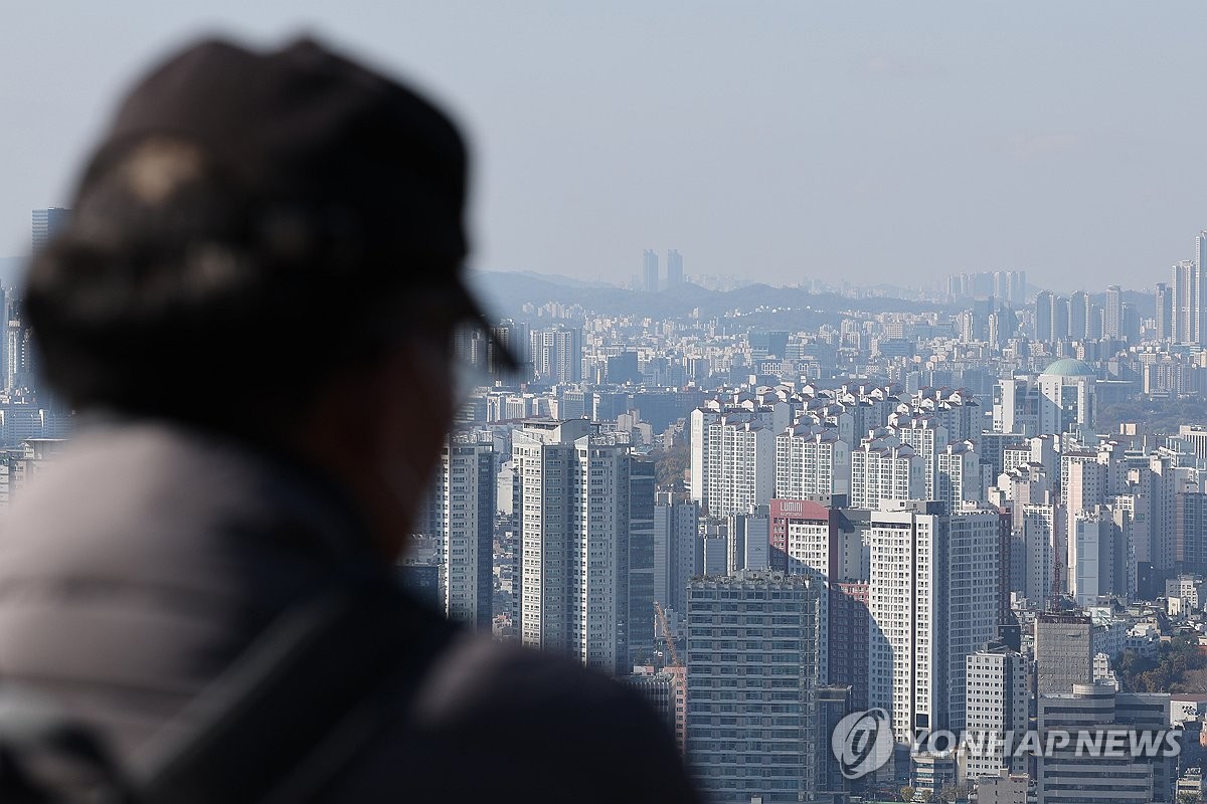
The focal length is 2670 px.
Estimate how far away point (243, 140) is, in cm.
142.3
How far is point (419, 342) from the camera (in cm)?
143.2
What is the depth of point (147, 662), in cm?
141.1
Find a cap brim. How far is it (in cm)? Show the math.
Location: (488, 328)
Edges: (457, 283), (511, 370)
Size in the image = sqrt((511 - 457)**2 + (370 - 283)**2) = 102 px
True size ~ 5.5 cm
Distance = focal length * true size / size in the image = 2670 * 5.5 / 102 = 144.0 cm
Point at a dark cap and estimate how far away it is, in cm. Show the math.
Location: (318, 159)
Edges: (147, 76), (513, 362)
Size in the image = sqrt((513 - 147)**2 + (362 - 76)**2) = 464 px
True size ~ 24.8 cm
Distance = focal length * true size / size in the image = 2670 * 24.8 / 464 = 142.7 cm
